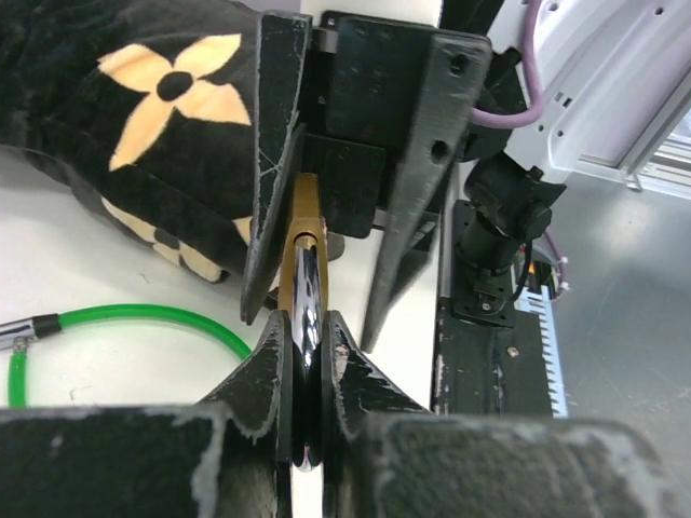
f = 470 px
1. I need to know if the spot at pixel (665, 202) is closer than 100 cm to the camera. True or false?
True.
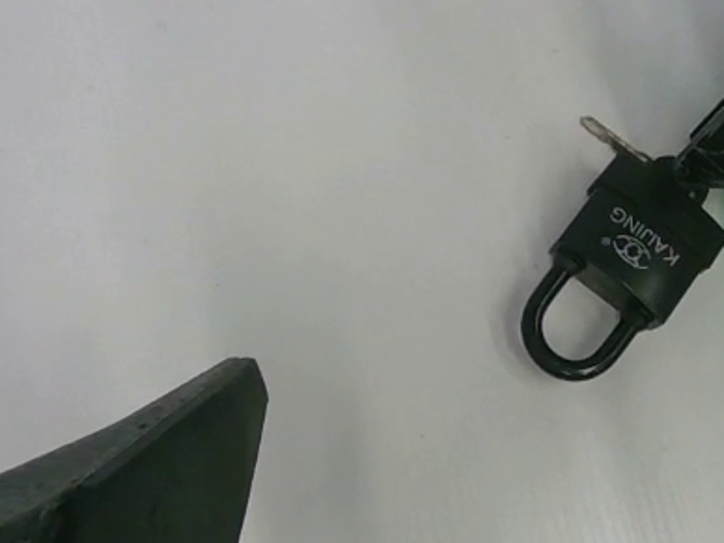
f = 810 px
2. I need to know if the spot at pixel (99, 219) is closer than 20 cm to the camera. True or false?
False.
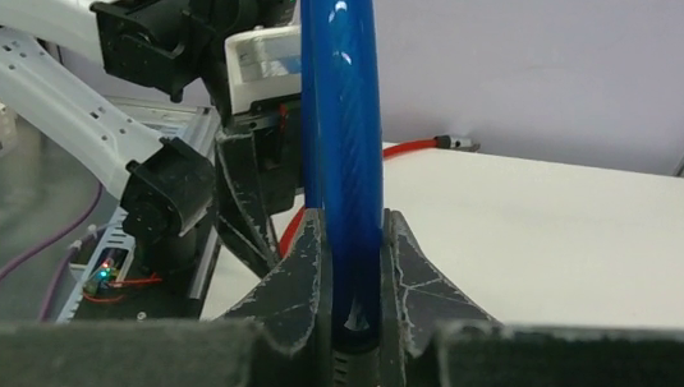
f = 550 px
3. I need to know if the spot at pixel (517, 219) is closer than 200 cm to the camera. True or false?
True.
